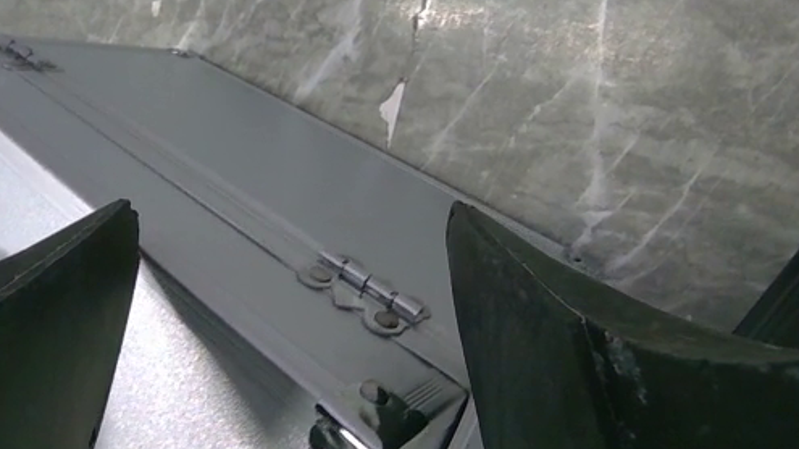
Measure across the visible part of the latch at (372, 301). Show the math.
True size ≈ 2.9 cm
Opposite edges: (314, 264), (411, 326)
Size in the image = sqrt((411 - 314)^2 + (326 - 264)^2) = 115 px
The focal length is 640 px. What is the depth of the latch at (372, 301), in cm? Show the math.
Distance from the camera = focal length * true size / size in the image = 640 * 2.9 / 115 = 16.1 cm
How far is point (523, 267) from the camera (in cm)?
10.0
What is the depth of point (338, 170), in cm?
24.6
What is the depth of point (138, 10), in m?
0.398
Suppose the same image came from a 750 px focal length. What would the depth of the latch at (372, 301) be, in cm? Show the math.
Distance from the camera = focal length * true size / size in the image = 750 * 2.9 / 115 = 18.9 cm
